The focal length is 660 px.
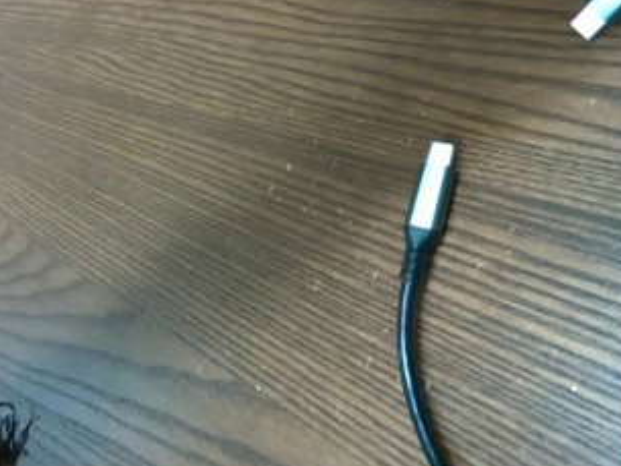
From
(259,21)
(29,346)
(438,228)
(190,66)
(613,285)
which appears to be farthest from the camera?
(29,346)

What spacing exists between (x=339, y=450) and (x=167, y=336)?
3.86 inches

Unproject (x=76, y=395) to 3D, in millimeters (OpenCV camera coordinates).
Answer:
(-106, 74, 309)

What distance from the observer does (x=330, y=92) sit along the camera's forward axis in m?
0.244

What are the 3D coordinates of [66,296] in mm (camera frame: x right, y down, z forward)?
(-120, 31, 336)

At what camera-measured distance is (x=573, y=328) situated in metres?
0.168

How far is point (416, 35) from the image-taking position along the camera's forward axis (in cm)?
22.3

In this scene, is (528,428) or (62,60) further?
(62,60)

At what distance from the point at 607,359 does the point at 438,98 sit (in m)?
0.096

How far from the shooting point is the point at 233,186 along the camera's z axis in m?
0.269

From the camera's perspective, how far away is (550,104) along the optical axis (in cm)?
18.5

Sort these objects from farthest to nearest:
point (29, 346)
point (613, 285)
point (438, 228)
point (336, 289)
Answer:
1. point (29, 346)
2. point (336, 289)
3. point (438, 228)
4. point (613, 285)

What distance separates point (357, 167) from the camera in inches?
8.98

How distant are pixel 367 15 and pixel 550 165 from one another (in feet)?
0.319

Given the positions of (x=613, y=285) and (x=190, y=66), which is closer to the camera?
(x=613, y=285)

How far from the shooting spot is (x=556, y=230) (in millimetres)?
176

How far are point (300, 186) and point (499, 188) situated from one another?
8.0 centimetres

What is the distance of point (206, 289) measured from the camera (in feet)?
0.874

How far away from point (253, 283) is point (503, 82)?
0.380ft

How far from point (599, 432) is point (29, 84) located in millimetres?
388

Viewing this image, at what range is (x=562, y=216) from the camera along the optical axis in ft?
0.577

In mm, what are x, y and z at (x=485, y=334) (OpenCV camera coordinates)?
(49, 28, 184)
